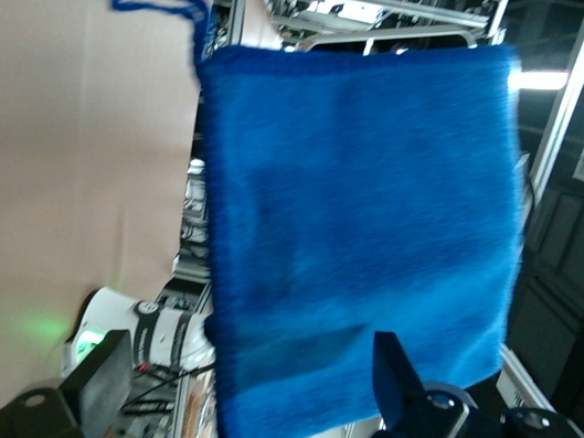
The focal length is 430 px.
- fingertip move to the towel at pixel [359, 247]: Right by 1 inch, up by 2 inches, back by 1 inch
